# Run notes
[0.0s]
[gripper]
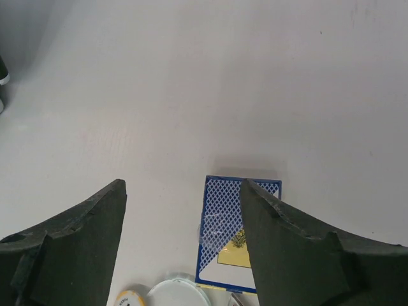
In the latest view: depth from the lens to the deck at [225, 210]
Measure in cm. 23.5 cm.
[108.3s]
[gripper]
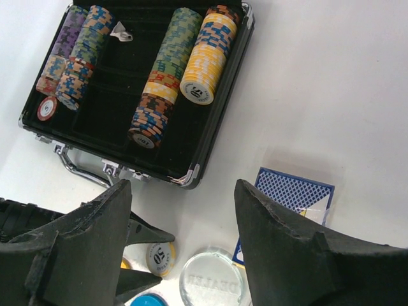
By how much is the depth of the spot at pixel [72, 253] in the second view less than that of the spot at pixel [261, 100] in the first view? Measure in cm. 21.0 cm.
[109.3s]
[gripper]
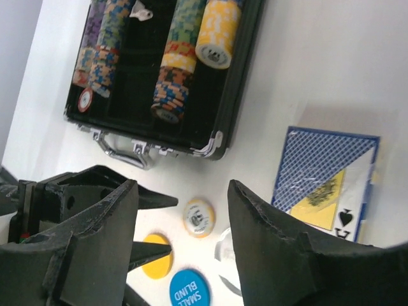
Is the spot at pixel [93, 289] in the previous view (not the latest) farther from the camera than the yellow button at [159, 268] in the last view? Nope.
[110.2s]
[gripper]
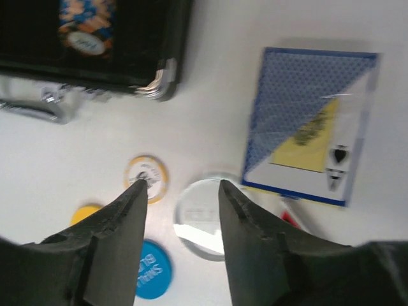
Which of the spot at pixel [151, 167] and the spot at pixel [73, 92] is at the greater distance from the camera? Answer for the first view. The spot at pixel [73, 92].
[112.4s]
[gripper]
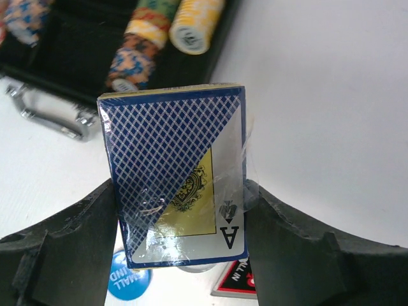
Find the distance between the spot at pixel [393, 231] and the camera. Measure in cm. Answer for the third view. 19.8 cm.
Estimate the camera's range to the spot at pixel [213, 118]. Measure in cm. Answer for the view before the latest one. 20.8 cm.
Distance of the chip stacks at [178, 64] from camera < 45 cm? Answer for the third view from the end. Yep.
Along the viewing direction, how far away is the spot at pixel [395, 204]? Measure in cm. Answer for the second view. 23.6 cm.
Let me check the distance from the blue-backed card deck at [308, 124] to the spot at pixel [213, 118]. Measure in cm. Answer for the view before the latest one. 6.8 cm.
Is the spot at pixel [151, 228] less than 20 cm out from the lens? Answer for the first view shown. Nope.
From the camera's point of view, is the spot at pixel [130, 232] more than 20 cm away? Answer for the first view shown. Yep.
